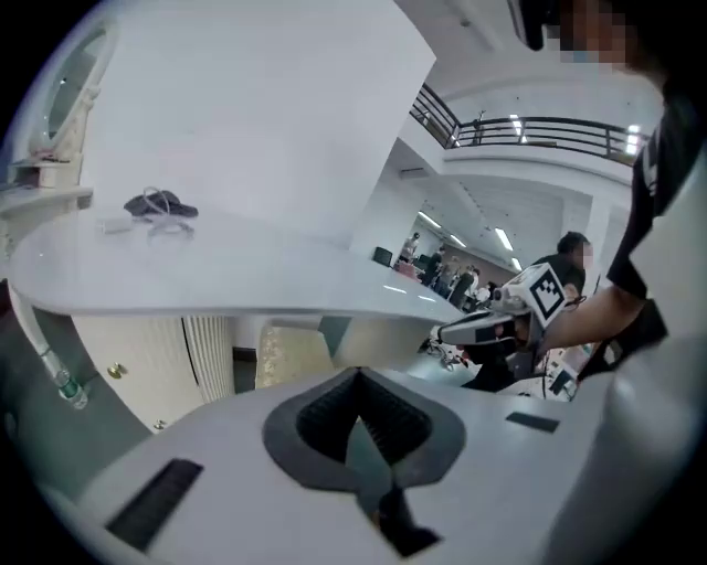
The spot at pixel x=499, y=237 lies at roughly 3257 mm from the camera.
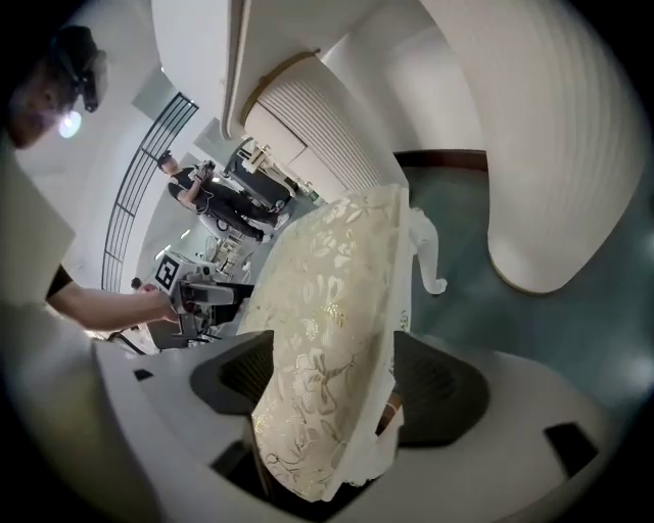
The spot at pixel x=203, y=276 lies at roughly 261 mm from the camera.
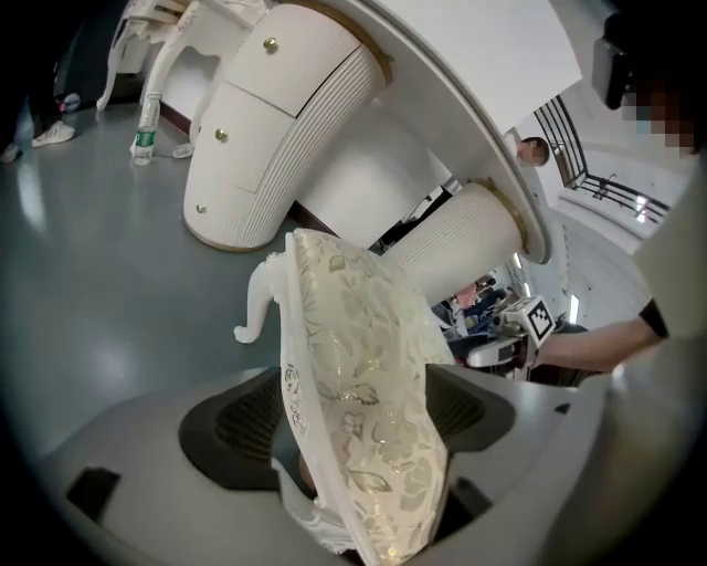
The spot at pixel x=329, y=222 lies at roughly 911 mm from the camera.
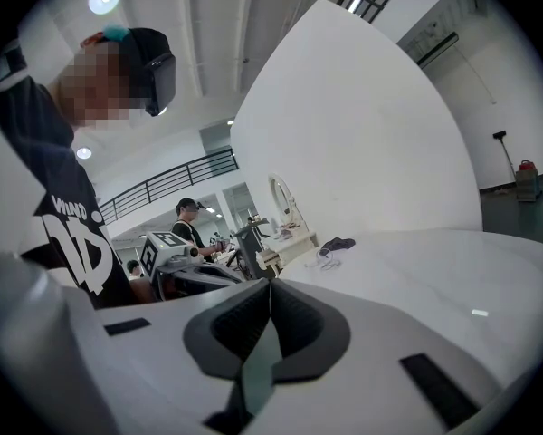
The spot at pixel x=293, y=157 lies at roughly 1141 mm from the camera.
